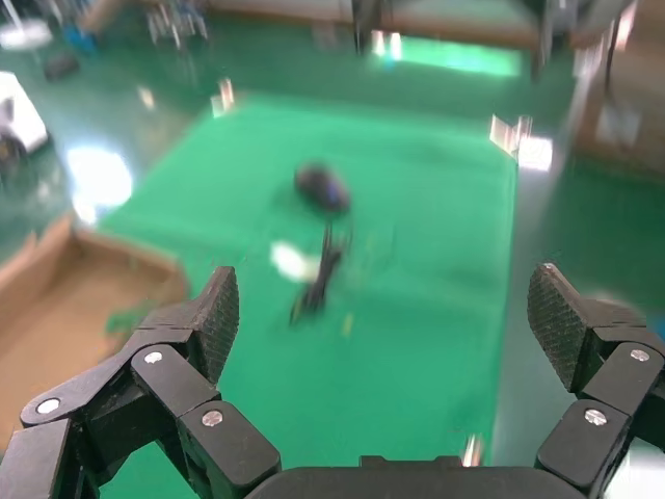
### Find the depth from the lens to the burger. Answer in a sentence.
I don't see the burger anywhere in the frame.

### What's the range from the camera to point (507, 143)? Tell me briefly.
Depth: 26.9in.

